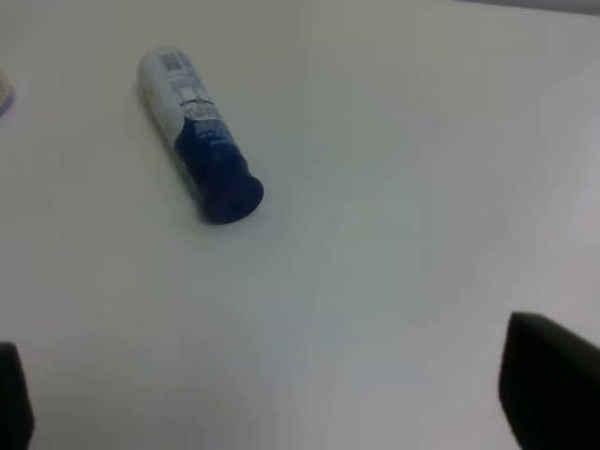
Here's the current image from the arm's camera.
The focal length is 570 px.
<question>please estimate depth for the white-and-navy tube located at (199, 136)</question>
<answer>44.6 centimeters</answer>
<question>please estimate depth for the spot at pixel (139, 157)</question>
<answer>49.8 centimeters</answer>
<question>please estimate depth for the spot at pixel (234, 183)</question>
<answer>42.6 centimeters</answer>
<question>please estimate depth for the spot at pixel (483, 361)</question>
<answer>39.0 centimeters</answer>
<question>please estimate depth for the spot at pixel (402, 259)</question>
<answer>43.6 centimeters</answer>
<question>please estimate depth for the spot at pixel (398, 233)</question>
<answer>44.9 centimeters</answer>
